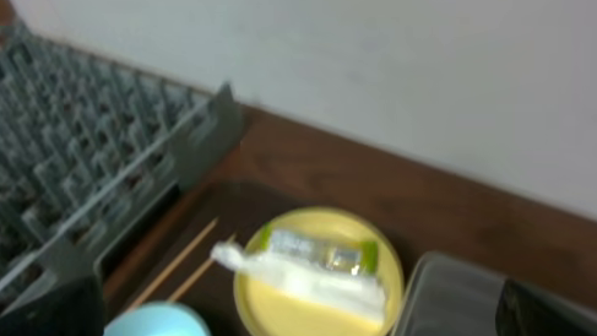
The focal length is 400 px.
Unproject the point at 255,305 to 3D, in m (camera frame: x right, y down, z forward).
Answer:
(-0.047, 0.152, 0.440)

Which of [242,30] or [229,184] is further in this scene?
[242,30]

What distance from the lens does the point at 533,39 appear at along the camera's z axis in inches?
16.59

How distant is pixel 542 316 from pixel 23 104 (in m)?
0.817

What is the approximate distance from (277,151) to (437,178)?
24.0cm

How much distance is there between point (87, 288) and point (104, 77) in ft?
2.375

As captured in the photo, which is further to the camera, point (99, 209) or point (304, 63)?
point (304, 63)

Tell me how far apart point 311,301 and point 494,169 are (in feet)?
1.017

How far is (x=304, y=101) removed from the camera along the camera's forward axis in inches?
24.89

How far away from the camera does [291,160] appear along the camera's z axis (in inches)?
23.88

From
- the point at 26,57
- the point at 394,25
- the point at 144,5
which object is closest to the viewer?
the point at 394,25

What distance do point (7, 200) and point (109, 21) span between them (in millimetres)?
385

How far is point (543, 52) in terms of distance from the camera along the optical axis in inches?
16.71

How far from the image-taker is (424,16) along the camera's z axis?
0.460 meters

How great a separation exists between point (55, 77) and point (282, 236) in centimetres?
57.5

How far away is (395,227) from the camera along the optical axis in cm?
51.6

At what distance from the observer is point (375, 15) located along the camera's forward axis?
487 mm

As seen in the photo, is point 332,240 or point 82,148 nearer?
point 332,240

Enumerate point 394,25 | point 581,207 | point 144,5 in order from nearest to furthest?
point 394,25 < point 581,207 < point 144,5

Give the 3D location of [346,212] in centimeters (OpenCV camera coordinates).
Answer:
(6.4, 6.0, 53.5)

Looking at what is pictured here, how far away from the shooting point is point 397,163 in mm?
594

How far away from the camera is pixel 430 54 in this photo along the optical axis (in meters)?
0.485

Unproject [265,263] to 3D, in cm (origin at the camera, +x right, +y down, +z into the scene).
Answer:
(-3.6, 10.4, 43.7)
